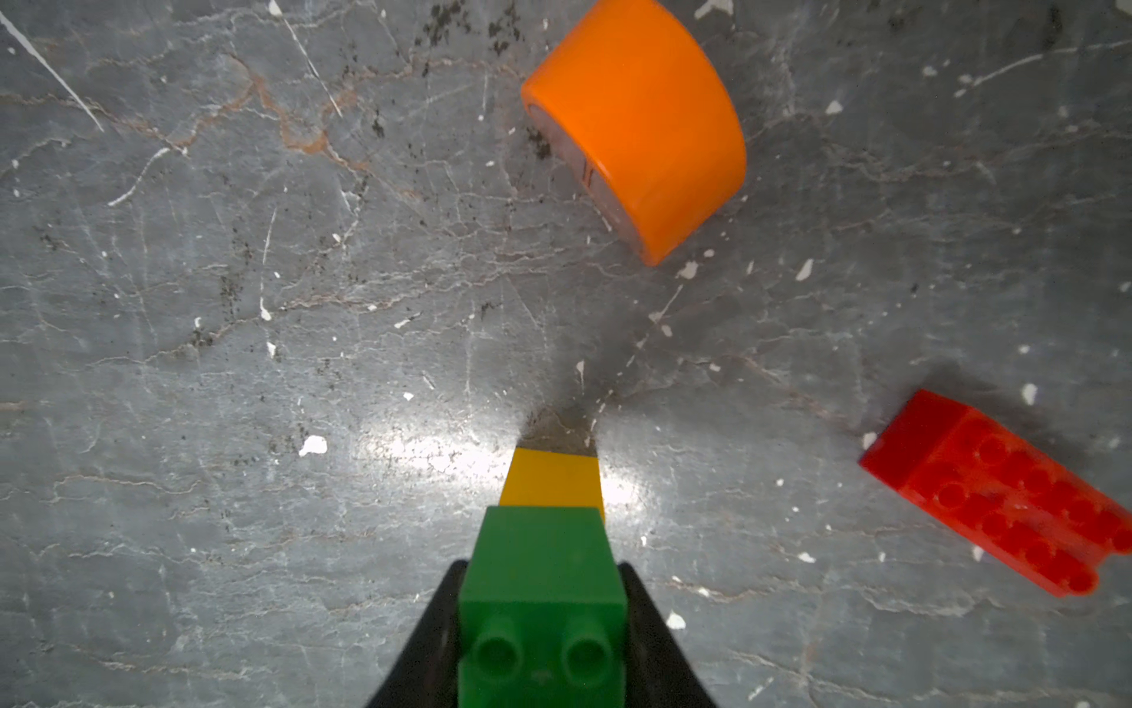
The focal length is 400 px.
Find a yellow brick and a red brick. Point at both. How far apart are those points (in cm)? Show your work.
Yellow brick: pixel (553, 478), depth ≈ 13.4 cm
Red brick: pixel (1004, 490), depth ≈ 12.0 cm
Gap in the image plane ≈ 13.6 cm
Depth gap = 13.4 − 12.0 = 1.4 cm
Distance = √(gap in the image plane² + depth gap²) = √(13.6² + 1.4²) = 13.7 cm
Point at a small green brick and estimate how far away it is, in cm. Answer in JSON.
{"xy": [541, 576], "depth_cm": 8.2}
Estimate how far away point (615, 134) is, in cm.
9.4
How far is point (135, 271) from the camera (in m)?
0.150
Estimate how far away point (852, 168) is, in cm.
12.4
